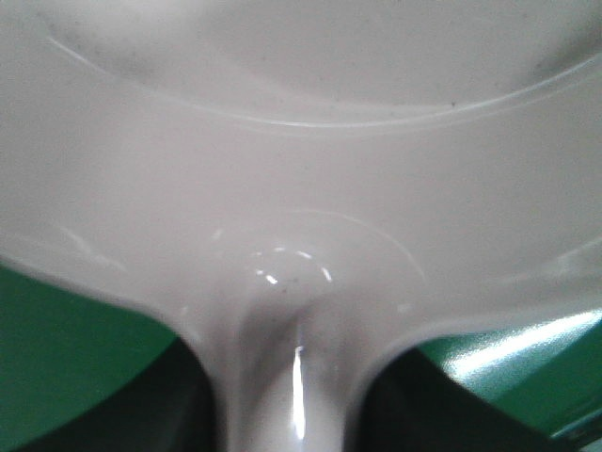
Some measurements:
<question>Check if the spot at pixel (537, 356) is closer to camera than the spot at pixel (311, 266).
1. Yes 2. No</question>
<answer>2</answer>
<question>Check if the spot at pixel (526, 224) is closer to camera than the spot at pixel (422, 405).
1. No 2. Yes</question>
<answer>1</answer>
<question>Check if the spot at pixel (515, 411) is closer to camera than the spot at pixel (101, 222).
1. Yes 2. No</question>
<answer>2</answer>
